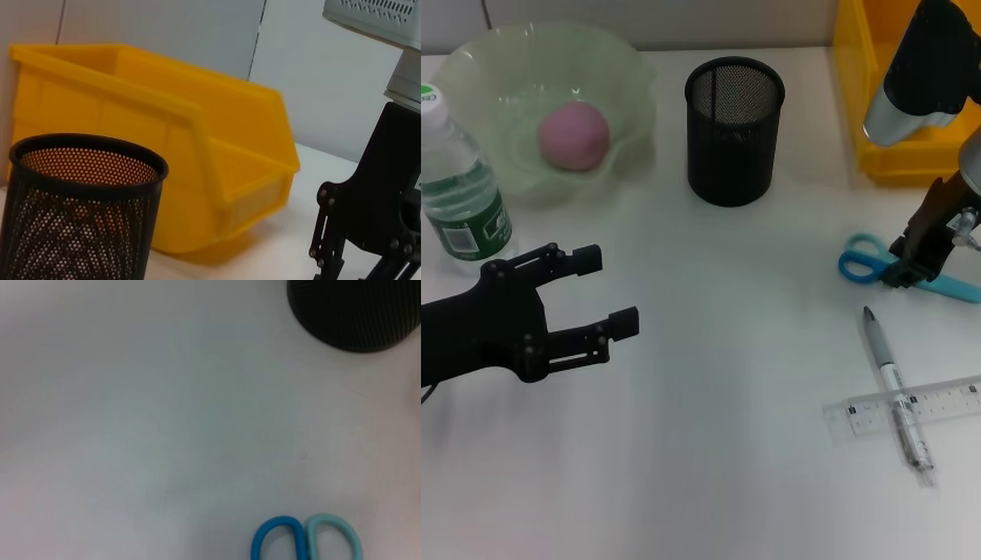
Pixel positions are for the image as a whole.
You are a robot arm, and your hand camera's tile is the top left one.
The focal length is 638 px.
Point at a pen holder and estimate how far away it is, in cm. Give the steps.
Position in the image: (77, 227)
Opposite edges: (3, 212), (152, 232)
Apparent span = sqrt((152 - 3)^2 + (232 - 212)^2) = 150 px
True span: about 7.6 cm
Depth = focal length * true span / apparent span = 638 * 7.6 / 150 = 32.3 cm
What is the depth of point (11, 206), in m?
0.319
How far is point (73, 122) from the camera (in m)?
0.503
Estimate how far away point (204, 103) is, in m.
0.596
